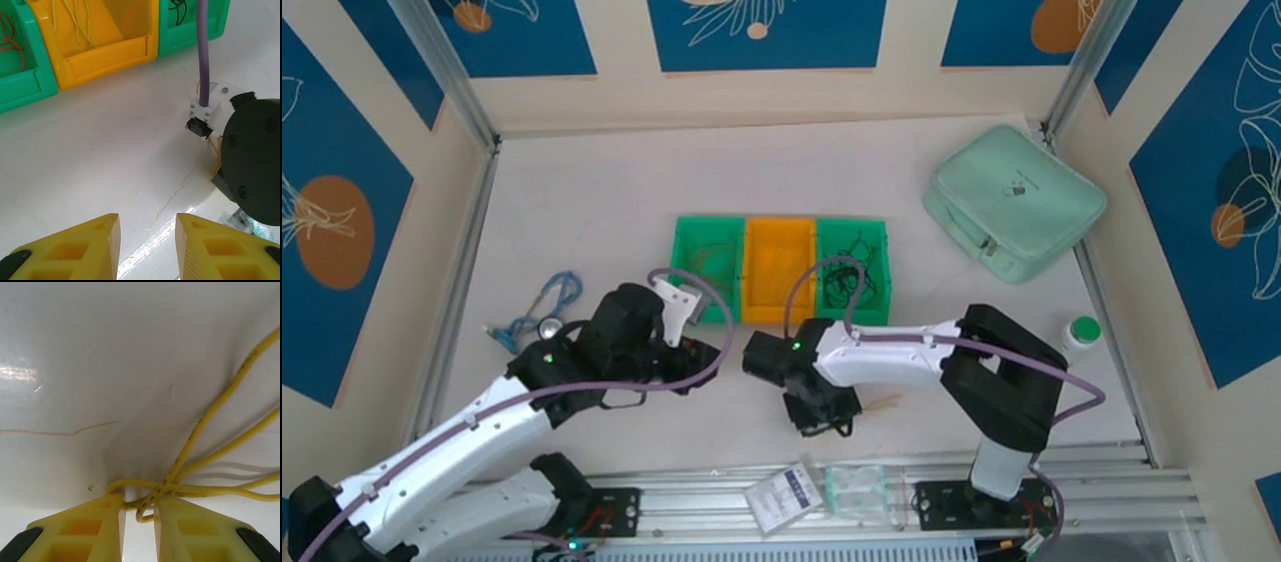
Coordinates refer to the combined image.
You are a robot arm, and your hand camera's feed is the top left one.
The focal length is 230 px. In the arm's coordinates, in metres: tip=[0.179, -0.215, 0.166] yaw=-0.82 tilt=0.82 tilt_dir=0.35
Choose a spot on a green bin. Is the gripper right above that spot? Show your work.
Green bin: at (9, 88)
Spot straight below the gripper: (89, 216)
Gap right in the picture ≈ -0.079 m
Gap up in the picture ≈ 0.103 m
Picture right, in the arm's axes = (cos(yaw), sin(yaw)) = (cos(-0.82), sin(-0.82)) = (0.682, -0.731)
Picture up, in the arm's axes = (-sin(yaw), cos(yaw)) = (0.731, 0.682)
Move = gap right · picture right + gap up · picture up = -0.079 · (0.682, -0.731) + 0.103 · (0.731, 0.682) = (0.021, 0.128) m
Target = tip + move = (0.179, -0.215) + (0.021, 0.128) = (0.200, -0.087) m
Distance to move = √(0.021² + 0.128²) = 0.130 m
Lined up (within 0.02 m)? 0.130 ≥ 0.02, so no
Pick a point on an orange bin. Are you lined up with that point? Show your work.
Orange bin: at (108, 49)
Spot straight below the gripper: (89, 216)
Gap right in the picture ≈ 0.002 m
Gap up in the picture ≈ 0.159 m
Picture right, in the arm's axes = (cos(yaw), sin(yaw)) = (cos(-0.82), sin(-0.82)) = (0.682, -0.731)
Picture up, in the arm's axes = (-sin(yaw), cos(yaw)) = (0.731, 0.682)
Move = gap right · picture right + gap up · picture up = 0.002 · (0.682, -0.731) + 0.159 · (0.731, 0.682) = (0.118, 0.107) m
Target = tip + move = (0.179, -0.215) + (0.118, 0.107) = (0.297, -0.108) m
Distance to move = √(0.118² + 0.107²) = 0.159 m
Lined up (within 0.02 m)? 0.159 ≥ 0.02, so no
